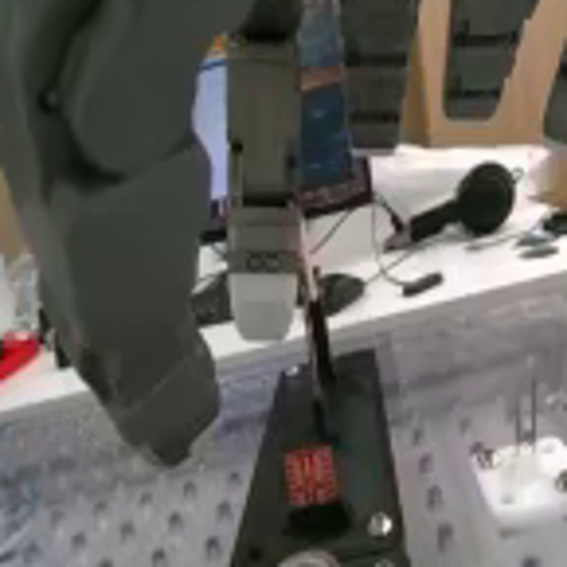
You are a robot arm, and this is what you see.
How far away does the spot at (381, 396) sit from the point where this was shot? Round it.
Answer:
30 centimetres
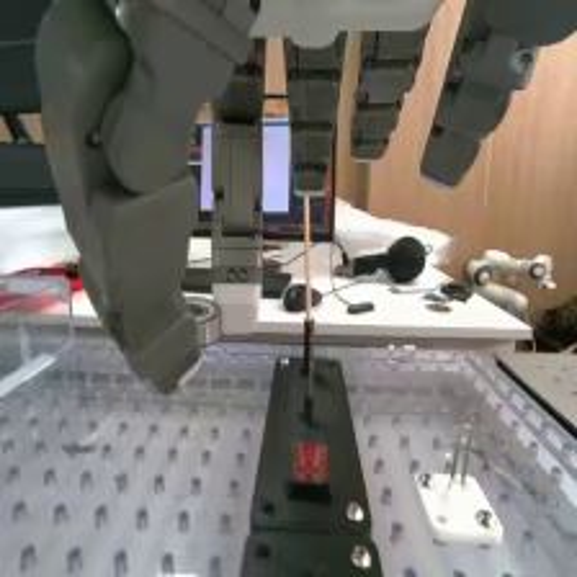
How far away does the red block at (310, 464) sit from the point where this was shot? Round it.
Answer:
21 centimetres
